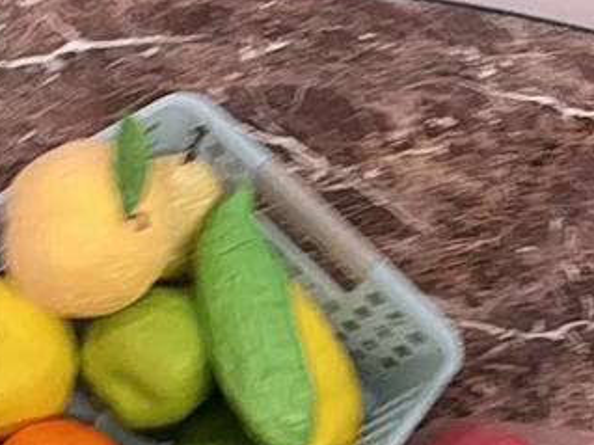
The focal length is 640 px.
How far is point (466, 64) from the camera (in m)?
0.583
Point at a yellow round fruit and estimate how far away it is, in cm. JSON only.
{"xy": [0, 358], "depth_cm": 23.9}
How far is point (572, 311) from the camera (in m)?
0.490
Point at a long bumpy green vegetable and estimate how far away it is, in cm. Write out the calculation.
Position in the image: (261, 367)
Opposite edges: (209, 334), (292, 315)
Size in pixels = sqrt((292 - 209)**2 + (334 - 315)**2) = 85 px
Real size ~ 3.8 cm
Distance = focal length * real size / size in pixels = 640 * 3.8 / 85 = 28.6 cm
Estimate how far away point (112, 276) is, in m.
0.239
